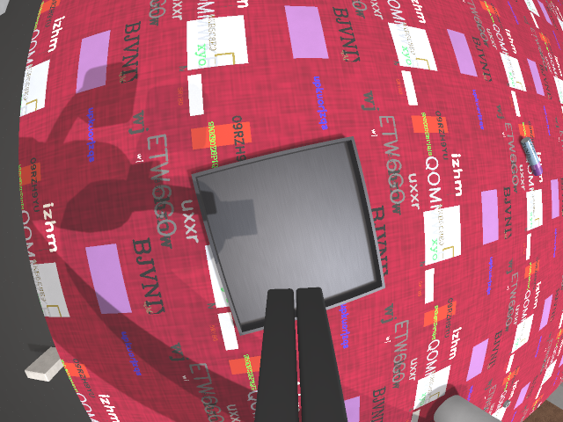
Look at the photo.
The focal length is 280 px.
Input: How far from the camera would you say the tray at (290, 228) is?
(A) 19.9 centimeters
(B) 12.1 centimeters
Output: A
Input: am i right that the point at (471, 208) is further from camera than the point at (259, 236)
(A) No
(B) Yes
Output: B
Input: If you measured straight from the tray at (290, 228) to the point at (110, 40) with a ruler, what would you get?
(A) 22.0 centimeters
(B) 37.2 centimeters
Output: A
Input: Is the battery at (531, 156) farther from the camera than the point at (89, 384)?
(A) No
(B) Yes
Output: B
